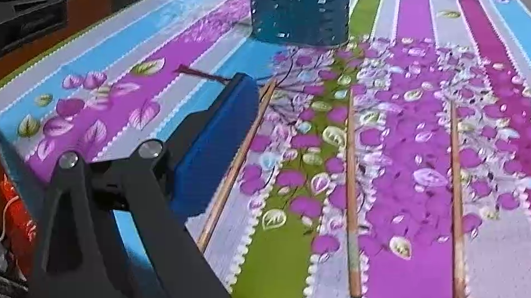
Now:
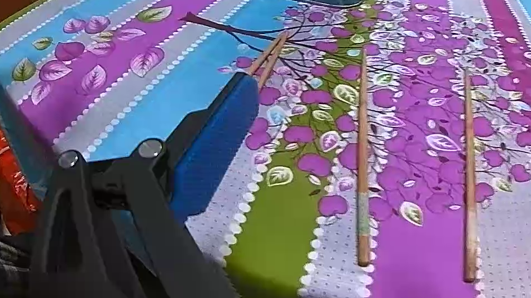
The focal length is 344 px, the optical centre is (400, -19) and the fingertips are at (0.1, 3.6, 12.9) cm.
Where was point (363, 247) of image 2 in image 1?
[355, 282]
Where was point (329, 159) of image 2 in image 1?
[319, 200]
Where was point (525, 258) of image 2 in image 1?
[514, 283]
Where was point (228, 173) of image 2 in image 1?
[225, 215]
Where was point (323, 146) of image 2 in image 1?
[314, 189]
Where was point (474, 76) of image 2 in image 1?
[461, 107]
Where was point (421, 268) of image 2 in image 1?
out of view
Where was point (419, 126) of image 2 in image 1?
[406, 163]
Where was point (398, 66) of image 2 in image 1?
[384, 103]
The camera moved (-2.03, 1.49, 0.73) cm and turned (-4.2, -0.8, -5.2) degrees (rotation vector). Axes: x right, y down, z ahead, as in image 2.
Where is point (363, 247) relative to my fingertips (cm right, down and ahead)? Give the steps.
Match in image 1: (355, 282)
Lens distortion: too large to triangulate
Estimated depth: about 15.3 cm
Right of the camera: about -2.1 cm
Down from the camera: about 15.4 cm
From the fingertips = (right, down, depth) - fingertips = (-2.1, 15.4, 15.3) - (0.1, 3.6, 12.9) = (-2.2, 11.8, 2.4) cm
Would the fingertips close on that exact spot? no
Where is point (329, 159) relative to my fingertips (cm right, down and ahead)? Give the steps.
Match in image 1: (319, 200)
Lens distortion: too large to triangulate
Estimated depth: about 22.1 cm
Right of the camera: about -5.1 cm
Down from the camera: about 12.9 cm
From the fingertips = (right, down, depth) - fingertips = (-5.1, 12.9, 22.1) - (0.1, 3.6, 12.9) = (-5.2, 9.3, 9.2) cm
Would the fingertips close on that exact spot? no
